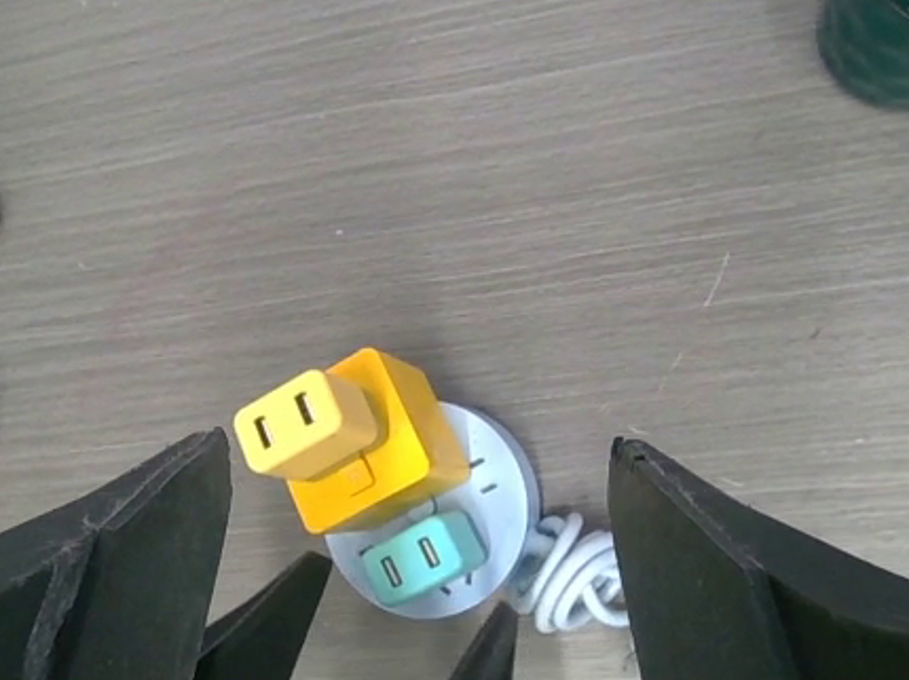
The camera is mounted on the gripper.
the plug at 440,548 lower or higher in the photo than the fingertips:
Lower.
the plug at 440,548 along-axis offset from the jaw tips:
7.2cm.
